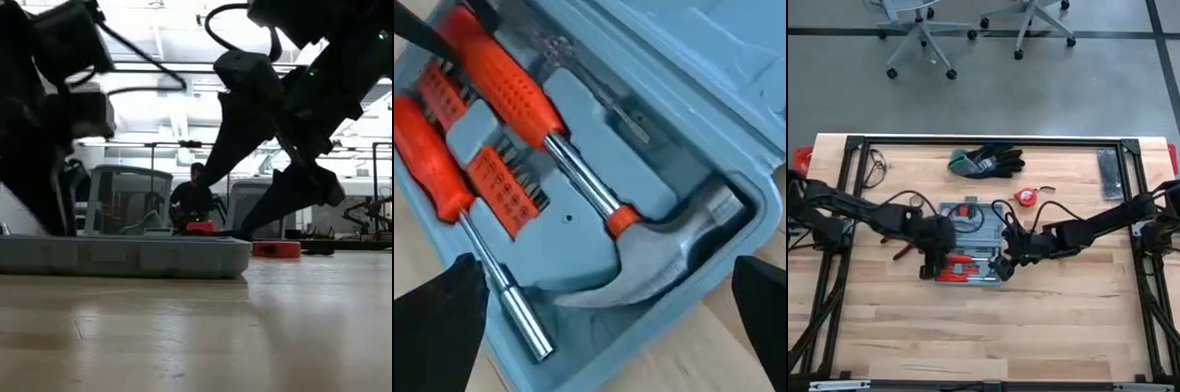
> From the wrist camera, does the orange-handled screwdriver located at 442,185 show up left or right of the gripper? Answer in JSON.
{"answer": "left"}
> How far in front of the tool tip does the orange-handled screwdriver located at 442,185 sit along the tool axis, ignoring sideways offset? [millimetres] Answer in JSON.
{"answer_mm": 85}
